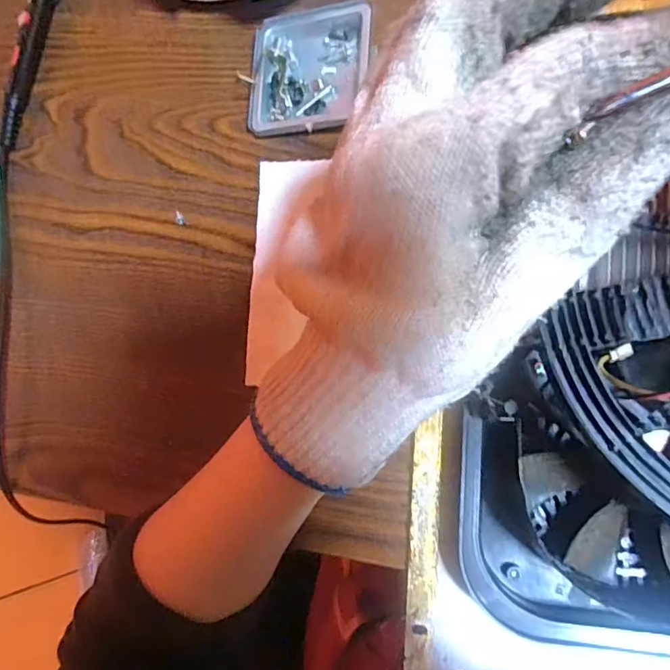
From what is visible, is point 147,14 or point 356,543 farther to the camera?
point 147,14

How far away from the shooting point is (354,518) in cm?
27.8

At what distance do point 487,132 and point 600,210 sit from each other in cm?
3.5

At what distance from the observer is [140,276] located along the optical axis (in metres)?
0.321

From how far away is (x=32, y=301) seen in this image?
0.325m

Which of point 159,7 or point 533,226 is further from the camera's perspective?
point 159,7

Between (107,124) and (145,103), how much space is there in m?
0.027

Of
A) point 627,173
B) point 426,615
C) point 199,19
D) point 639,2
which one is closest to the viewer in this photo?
point 627,173

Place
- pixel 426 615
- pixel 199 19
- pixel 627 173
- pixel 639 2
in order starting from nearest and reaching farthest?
pixel 627 173 → pixel 426 615 → pixel 639 2 → pixel 199 19

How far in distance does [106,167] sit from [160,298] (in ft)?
0.309

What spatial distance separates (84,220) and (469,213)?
275 mm

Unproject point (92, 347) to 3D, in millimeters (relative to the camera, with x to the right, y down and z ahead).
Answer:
(-151, 9, 317)

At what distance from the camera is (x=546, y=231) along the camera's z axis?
0.137 meters

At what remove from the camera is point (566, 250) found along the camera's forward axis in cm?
14.0

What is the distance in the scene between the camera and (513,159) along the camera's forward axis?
0.129m

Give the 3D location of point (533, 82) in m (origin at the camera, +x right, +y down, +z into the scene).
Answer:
(0.044, -0.055, 0.127)

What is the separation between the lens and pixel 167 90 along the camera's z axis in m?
0.345

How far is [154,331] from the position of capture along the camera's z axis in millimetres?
314

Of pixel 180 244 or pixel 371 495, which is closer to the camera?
pixel 371 495

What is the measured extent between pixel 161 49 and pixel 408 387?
0.310 meters

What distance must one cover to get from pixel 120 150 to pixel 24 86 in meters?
0.078

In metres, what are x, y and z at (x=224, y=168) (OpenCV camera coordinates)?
(-0.068, -0.099, 0.327)

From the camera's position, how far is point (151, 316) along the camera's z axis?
31.6 centimetres
